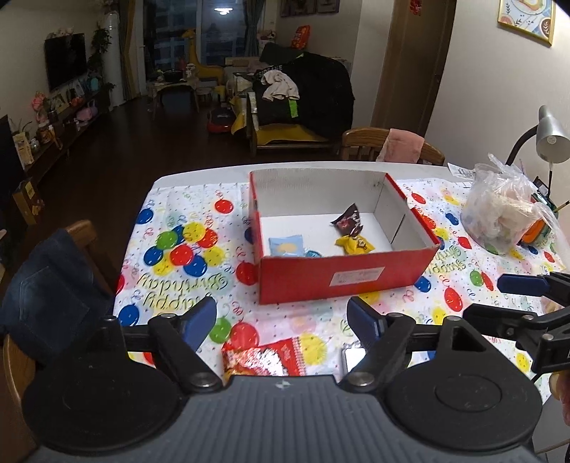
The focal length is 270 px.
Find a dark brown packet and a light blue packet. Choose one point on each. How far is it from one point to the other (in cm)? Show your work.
Dark brown packet: pixel (346, 222), depth ≈ 50.7 cm
Light blue packet: pixel (286, 246), depth ≈ 46.7 cm
Difference across the image ≈ 12.6 cm
Depth difference = 50.7 - 46.7 = 4.0 cm
Straight-line distance = sqrt(difference across the image^2 + depth difference^2) = sqrt(12.6^2 + 4.0^2) = 13.2 cm
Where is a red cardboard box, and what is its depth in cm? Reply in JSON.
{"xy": [341, 276], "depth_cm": 36.9}
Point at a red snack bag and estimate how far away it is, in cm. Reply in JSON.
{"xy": [265, 358], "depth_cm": 30.7}
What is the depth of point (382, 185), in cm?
52.6
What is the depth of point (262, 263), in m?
0.327
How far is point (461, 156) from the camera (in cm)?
105.6
